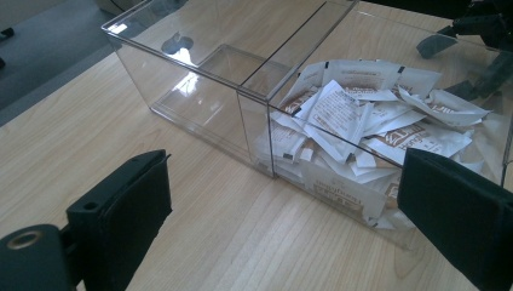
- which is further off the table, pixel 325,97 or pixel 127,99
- Pixel 325,97.
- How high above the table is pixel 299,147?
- Approximately 52 millimeters.
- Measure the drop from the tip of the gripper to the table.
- Approximately 135 millimeters.
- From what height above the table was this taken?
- Approximately 232 millimeters.
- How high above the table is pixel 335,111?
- Approximately 68 millimeters.
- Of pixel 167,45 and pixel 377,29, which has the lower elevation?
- Pixel 167,45.
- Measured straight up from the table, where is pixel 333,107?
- Approximately 68 millimeters.
